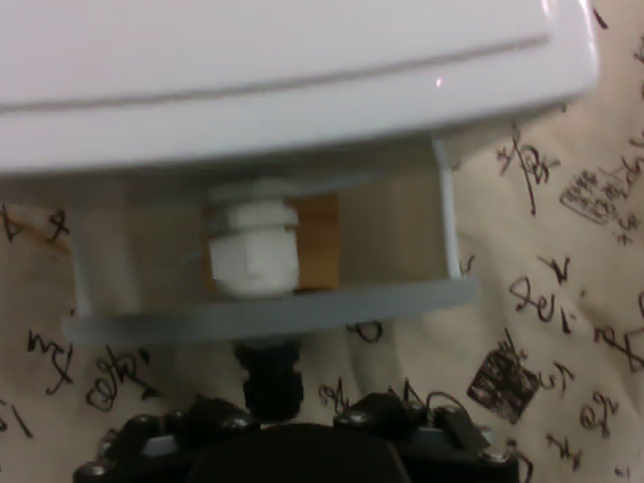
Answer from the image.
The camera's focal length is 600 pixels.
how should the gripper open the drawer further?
grip the handle and pull gently straight out.

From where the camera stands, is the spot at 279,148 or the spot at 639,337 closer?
The closer one is the spot at 279,148.

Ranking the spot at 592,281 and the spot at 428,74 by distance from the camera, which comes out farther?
The spot at 592,281, I'd say.

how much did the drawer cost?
can't tell the price from a photo.

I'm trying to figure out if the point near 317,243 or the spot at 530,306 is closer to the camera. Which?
The closer one is the point near 317,243.

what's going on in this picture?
a robot gripper is in front of a pale open drawer with a small white object and a brownish-orange one inside, over a cloth covered in dark writing.

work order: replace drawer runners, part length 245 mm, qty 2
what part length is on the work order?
245 mm

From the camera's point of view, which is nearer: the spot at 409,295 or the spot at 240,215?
The spot at 240,215, by the look of it.

